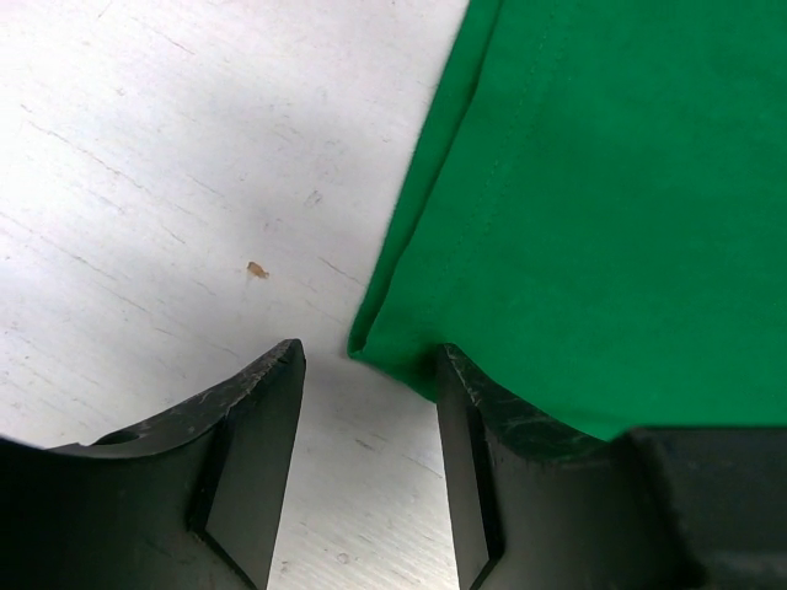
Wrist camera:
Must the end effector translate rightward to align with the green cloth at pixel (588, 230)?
Yes

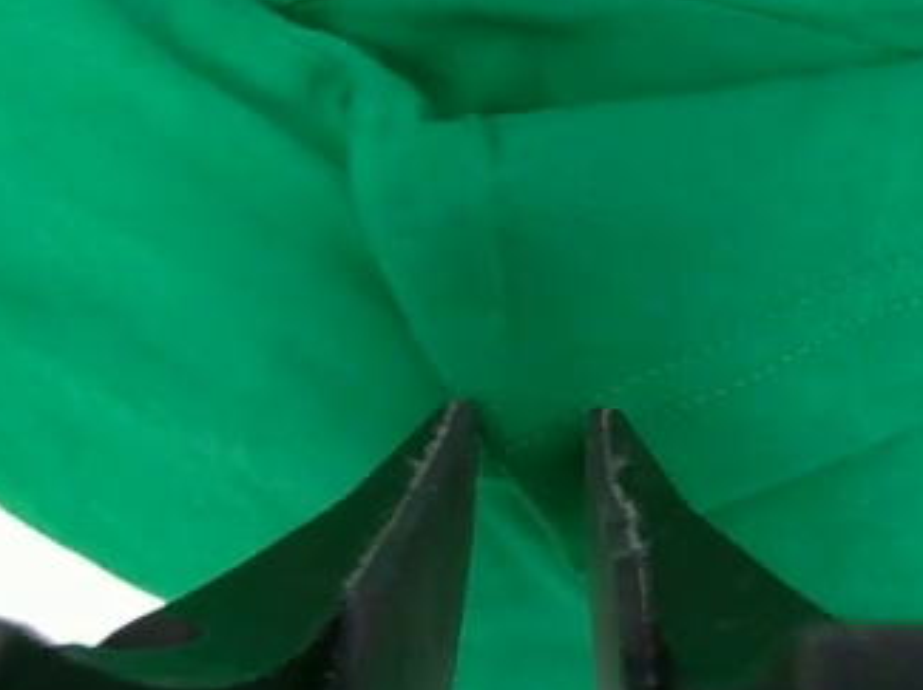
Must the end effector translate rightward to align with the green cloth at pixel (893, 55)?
Yes

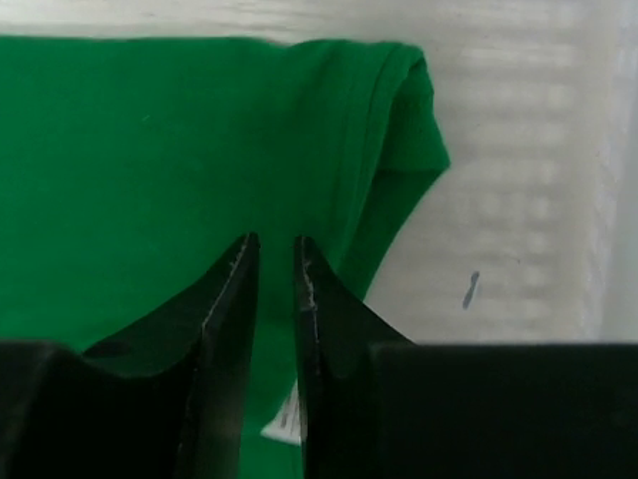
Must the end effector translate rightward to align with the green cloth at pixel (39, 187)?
No

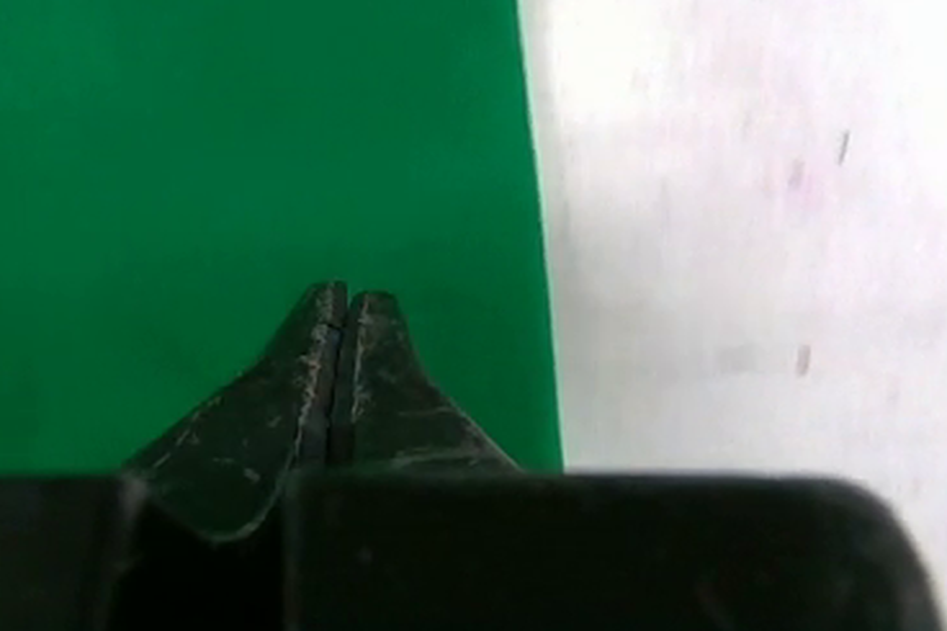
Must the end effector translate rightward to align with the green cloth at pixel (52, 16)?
No

